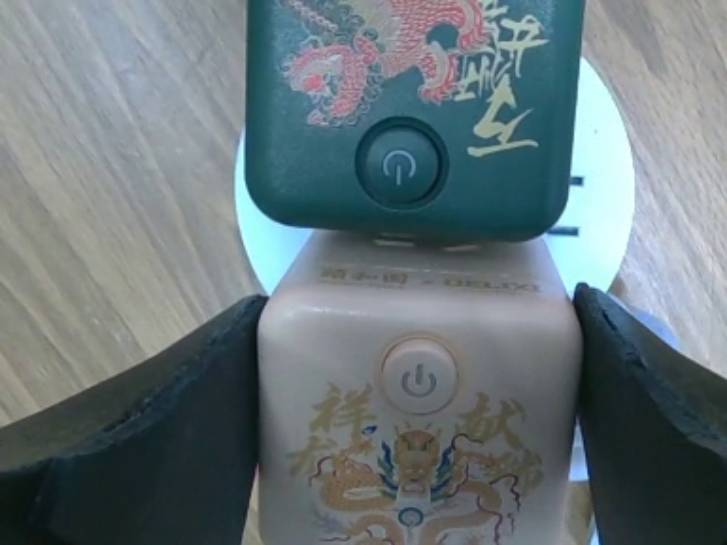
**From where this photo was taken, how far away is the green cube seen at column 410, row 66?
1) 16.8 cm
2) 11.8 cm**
2

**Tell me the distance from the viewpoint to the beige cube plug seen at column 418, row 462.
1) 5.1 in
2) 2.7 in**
1

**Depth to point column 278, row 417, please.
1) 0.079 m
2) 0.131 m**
2

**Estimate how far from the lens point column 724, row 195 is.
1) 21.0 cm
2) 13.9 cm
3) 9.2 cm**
1

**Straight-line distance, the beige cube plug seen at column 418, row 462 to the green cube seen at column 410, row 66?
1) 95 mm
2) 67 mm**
2

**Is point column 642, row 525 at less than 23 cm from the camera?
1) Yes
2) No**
1

